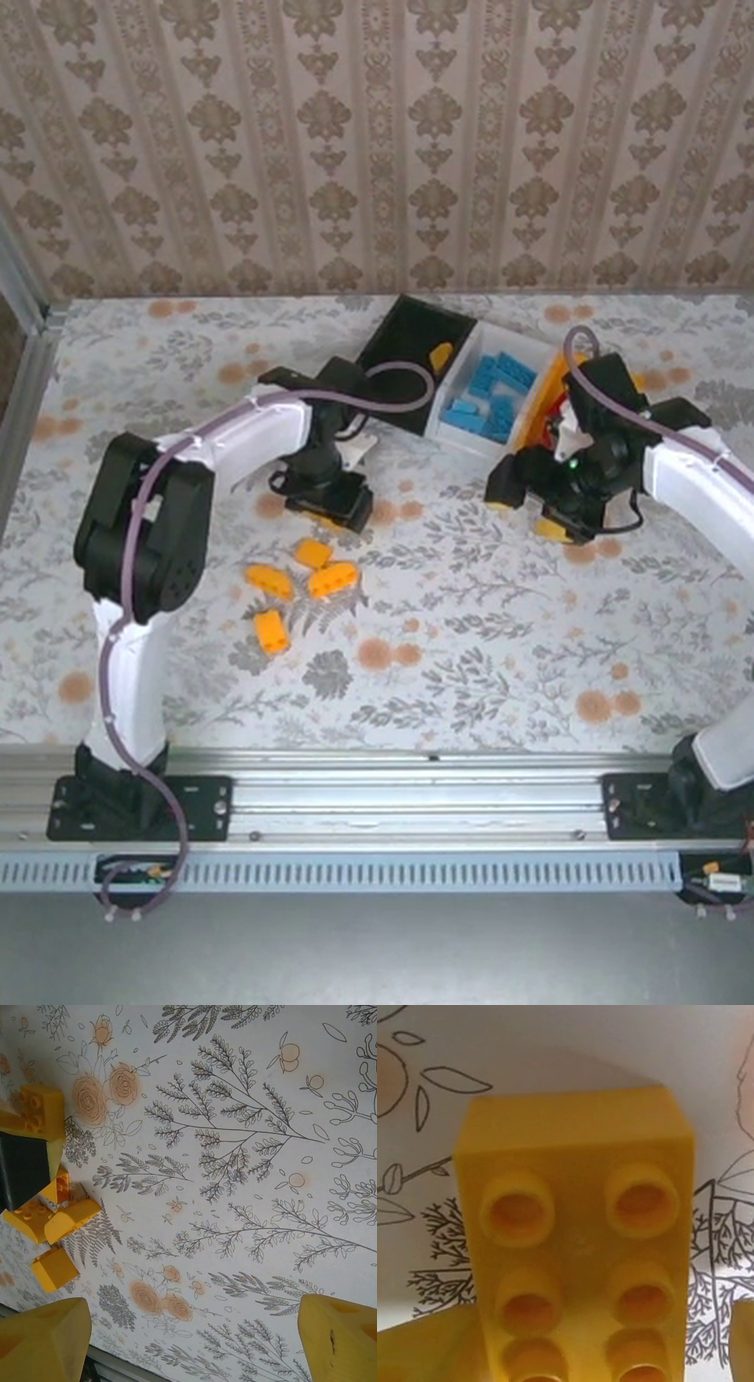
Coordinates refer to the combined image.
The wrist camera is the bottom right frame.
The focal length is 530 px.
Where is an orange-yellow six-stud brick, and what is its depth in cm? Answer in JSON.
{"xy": [578, 1255], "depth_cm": 7.6}
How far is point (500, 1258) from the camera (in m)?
0.07
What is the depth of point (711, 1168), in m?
0.09
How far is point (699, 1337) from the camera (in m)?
0.11
